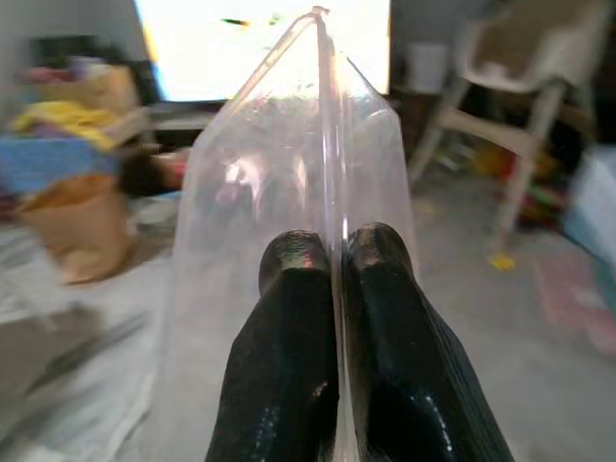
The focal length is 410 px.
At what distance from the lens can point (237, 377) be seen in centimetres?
6.1

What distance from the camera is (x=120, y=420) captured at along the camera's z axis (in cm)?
98.5

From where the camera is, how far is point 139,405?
1015 mm

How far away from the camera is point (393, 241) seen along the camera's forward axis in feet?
0.294

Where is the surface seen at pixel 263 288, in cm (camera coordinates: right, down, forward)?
(-0.9, 1.1, 8.1)

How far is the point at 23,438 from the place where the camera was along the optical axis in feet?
3.188

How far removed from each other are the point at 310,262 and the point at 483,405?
0.037 m

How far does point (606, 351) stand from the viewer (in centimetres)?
101.1

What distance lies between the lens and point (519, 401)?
943 millimetres

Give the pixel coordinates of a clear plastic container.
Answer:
(294, 148)

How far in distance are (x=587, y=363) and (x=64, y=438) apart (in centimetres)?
125.5

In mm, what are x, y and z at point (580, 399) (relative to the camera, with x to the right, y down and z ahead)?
(616, 382, 936)

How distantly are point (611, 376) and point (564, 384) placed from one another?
0.364 feet

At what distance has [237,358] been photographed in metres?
0.064
